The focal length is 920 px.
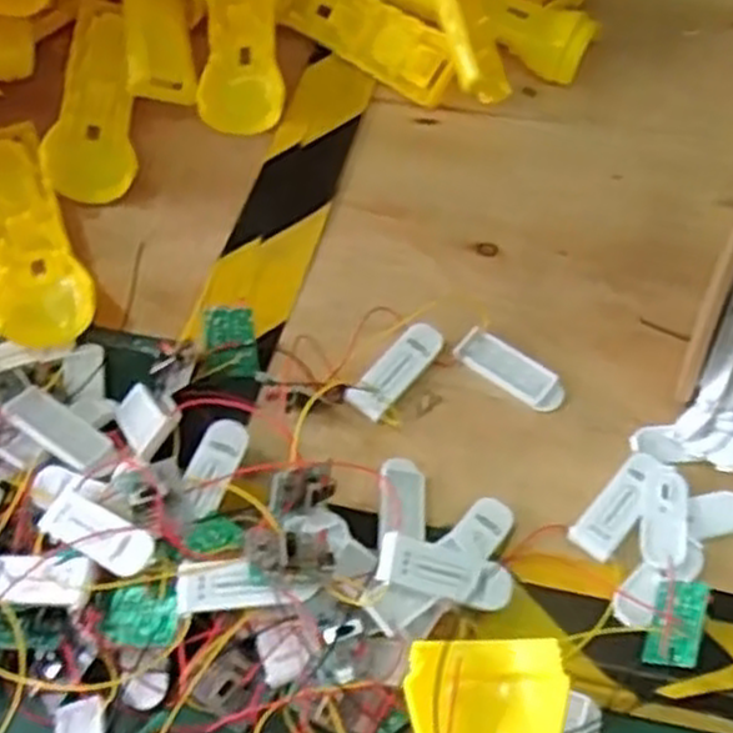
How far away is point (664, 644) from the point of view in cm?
37.0

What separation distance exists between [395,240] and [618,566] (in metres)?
0.21

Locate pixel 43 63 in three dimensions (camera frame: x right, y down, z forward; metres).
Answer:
(-0.203, -0.191, 0.585)

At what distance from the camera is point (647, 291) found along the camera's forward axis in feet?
1.58

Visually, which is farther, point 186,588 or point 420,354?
point 420,354

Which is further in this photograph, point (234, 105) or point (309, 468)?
point (234, 105)

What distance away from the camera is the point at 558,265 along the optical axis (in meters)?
0.50

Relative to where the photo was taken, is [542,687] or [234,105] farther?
[234,105]

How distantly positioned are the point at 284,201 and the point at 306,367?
0.407 feet

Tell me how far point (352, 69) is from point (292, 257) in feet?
0.49

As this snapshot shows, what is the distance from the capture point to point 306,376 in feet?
1.47

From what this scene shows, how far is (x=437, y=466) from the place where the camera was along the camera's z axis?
1.434 feet

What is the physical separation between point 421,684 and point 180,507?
147 millimetres

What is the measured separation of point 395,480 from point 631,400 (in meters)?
0.12

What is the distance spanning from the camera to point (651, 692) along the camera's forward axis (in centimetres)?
37.5

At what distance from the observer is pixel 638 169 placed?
52.9 cm

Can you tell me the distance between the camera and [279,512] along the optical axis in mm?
395

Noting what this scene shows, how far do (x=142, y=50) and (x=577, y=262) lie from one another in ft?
0.97

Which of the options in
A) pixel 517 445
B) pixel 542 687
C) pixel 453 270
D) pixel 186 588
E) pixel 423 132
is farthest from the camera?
pixel 423 132

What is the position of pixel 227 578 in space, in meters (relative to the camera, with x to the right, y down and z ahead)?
(-0.057, 0.087, 0.379)

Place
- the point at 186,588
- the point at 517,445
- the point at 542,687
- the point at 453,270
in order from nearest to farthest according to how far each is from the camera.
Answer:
the point at 542,687, the point at 186,588, the point at 517,445, the point at 453,270

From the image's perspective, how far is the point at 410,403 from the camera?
17.77 inches

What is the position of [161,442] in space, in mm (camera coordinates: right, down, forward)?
(-93, 35, 422)
